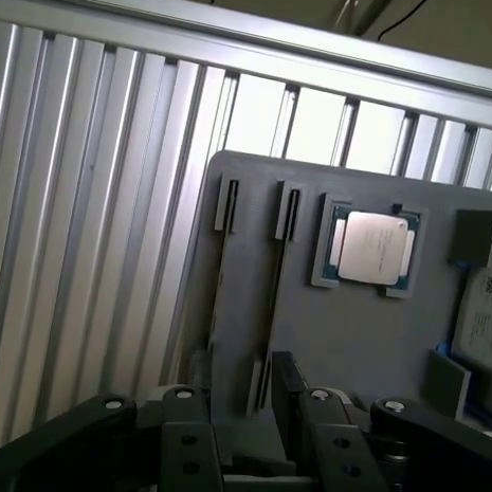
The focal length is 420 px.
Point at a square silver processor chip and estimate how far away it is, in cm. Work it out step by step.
Position in the image: (374, 240)
Edges: (369, 283), (378, 213)
Size in pixels = √((378 − 369)² + (283 − 213)²) = 71 px
Physical size ≈ 4.2 cm
Depth = focal length × physical size ÷ size in pixels = 420 × 4.2 ÷ 71 = 24.8 cm
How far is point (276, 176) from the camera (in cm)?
26.4
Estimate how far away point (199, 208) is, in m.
0.27
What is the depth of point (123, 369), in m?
0.28
